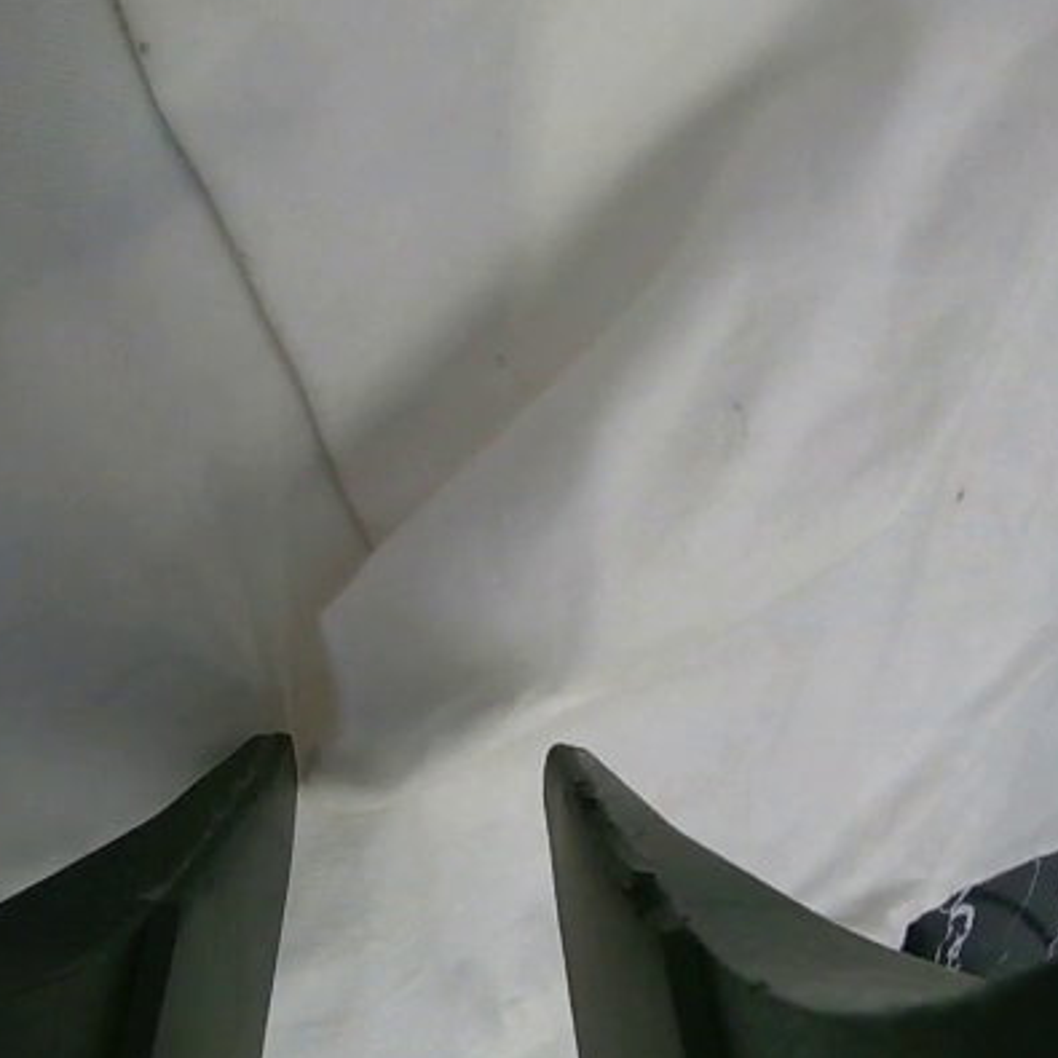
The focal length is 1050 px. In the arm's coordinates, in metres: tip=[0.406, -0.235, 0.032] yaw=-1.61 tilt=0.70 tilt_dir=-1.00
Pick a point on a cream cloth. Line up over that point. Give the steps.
Cream cloth: pixel (644, 381)
Where the gripper would land: (377, 730)
Gap right in the picture ≈ 0.042 m
Gap up in the picture ≈ 0.048 m
Picture right, in the arm's axes = (cos(yaw), sin(yaw)) = (cos(-1.61), sin(-1.61)) = (-0.039, -0.999)
Picture up, in the arm's axes = (-sin(yaw), cos(yaw)) = (0.999, -0.039)
Move = gap right × picture right + gap up × picture up = 0.042 × (-0.039, -0.999) + 0.048 × (0.999, -0.039) = (0.046, -0.044) m
Goal = tip + move = (0.406, -0.235) + (0.046, -0.044) = (0.452, -0.279) m
Distance to move = √(0.046² + (-0.044)²) = 0.064 m
Lined up to begin with (within 0.02 m)? 0.064 ≥ 0.02, so no
